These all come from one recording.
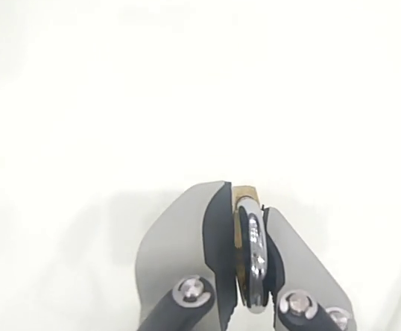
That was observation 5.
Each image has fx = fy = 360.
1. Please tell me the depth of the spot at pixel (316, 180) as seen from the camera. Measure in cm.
17.9 cm.
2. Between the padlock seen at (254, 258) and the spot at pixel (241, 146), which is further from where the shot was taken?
The spot at pixel (241, 146).
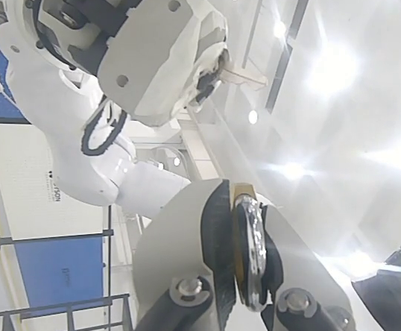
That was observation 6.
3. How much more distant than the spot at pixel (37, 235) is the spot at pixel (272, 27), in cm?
189.6 cm.
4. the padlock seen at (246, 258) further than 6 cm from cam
Yes.
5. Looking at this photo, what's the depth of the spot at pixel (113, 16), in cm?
17.9 cm.
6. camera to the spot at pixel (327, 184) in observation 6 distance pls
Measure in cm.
524.4 cm.
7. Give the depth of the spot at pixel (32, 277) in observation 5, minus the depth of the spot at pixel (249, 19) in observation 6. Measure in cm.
-615.1 cm.
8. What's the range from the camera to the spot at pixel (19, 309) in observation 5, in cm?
18.0 cm.
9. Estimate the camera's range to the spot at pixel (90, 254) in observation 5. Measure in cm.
18.1 cm.
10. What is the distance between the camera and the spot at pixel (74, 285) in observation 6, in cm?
472.4 cm.
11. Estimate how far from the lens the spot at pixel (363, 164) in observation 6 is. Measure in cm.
479.1 cm.
